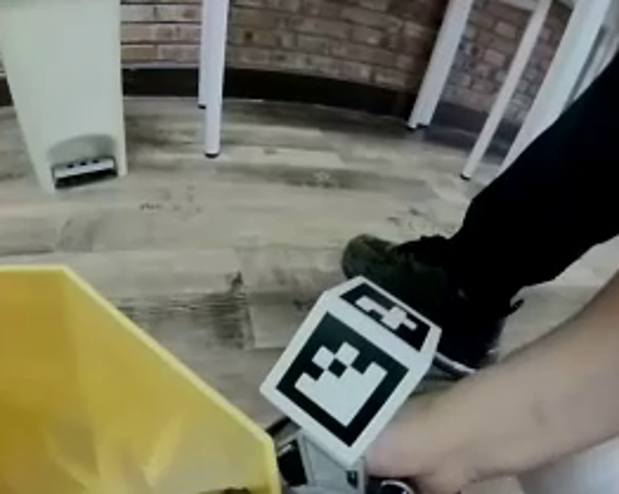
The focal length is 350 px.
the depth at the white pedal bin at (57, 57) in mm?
about 464 millimetres

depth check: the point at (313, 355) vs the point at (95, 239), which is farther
the point at (95, 239)

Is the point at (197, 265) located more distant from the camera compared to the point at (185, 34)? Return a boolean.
false

